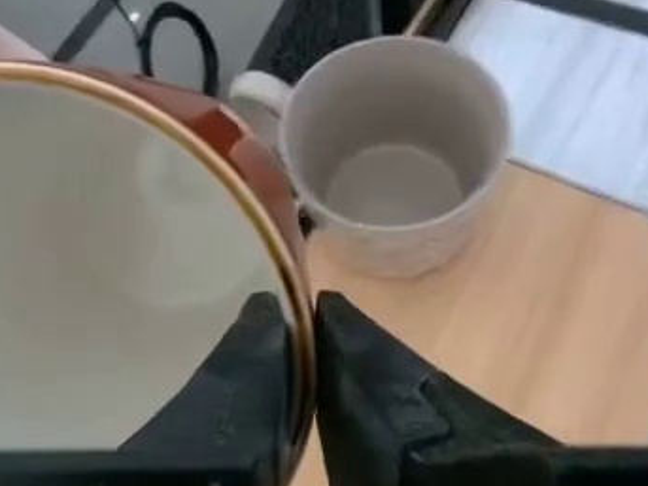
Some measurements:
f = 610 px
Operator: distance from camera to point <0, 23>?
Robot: The depth is 165.3 cm.
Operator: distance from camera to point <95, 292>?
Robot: The depth is 14.2 cm.
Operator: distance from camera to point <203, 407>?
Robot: The depth is 6.3 cm.
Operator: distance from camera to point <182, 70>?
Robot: The depth is 143.6 cm.
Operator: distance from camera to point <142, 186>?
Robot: The depth is 13.4 cm.
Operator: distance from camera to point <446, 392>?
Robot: The depth is 7.0 cm.
